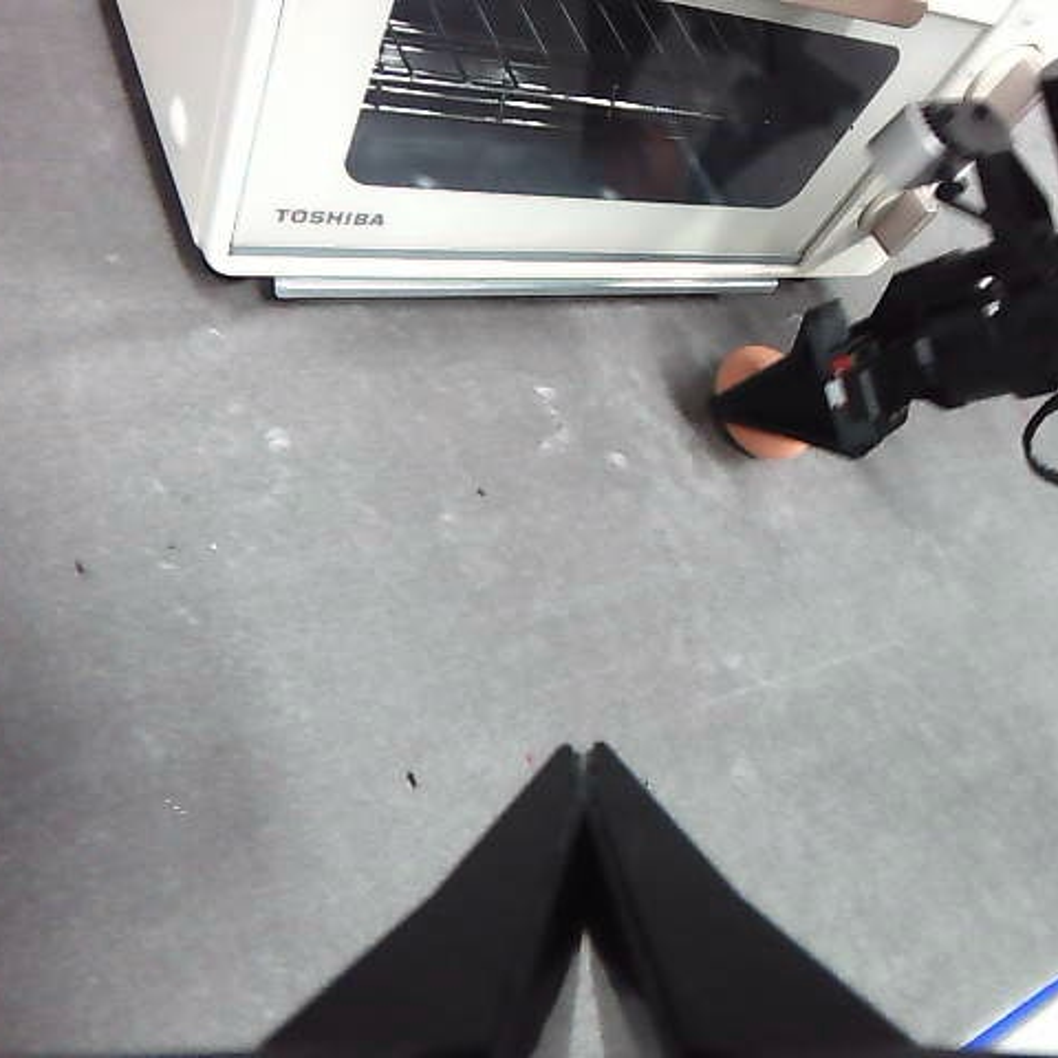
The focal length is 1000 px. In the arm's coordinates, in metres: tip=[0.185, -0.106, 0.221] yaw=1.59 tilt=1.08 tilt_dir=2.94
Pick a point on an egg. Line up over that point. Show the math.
Egg: at (750, 364)
Going straight down, the gripper lands: below the image
Error right in the image ≈ 0.149 m
Error up in the image ≈ 0.301 m
Image right, in the arm's axes = (cos(yaw), sin(yaw)) = (cos(1.59), sin(1.59)) = (-0.019, 1.000)
Image up, in the arm's axes = (-sin(yaw), cos(yaw)) = (-1.000, -0.019)
Move = error right × image right + error up × image up = 0.149 × (-0.019, 1.000) + 0.301 × (-1.000, -0.019) = (-0.304, 0.143) m
Target = tip + move = (0.185, -0.106) + (-0.304, 0.143) = (-0.119, 0.037) m
Distance to move = √((-0.304)² + 0.143²) = 0.336 m
Lined up before the move (within 0.02 m)? 0.336 ≥ 0.02, so no
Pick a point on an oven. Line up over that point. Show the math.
Oven: at (527, 133)
Going straight down, the gripper lands: below the image
Error right in the image ≈ 0.012 m
Error up in the image ≈ 0.294 m
Image right, in the arm's axes = (cos(yaw), sin(yaw)) = (cos(1.59), sin(1.59)) = (-0.019, 1.000)
Image up, in the arm's axes = (-sin(yaw), cos(yaw)) = (-1.000, -0.019)
Move = error right × image right + error up × image up = 0.012 × (-0.019, 1.000) + 0.294 × (-1.000, -0.019) = (-0.294, 0.006) m
Target = tip + move = (0.185, -0.106) + (-0.294, 0.006) = (-0.109, -0.100) m
Distance to move = √((-0.294)² + 0.006²) = 0.294 m
Lined up before the move (within 0.02 m)? 0.294 ≥ 0.02, so no
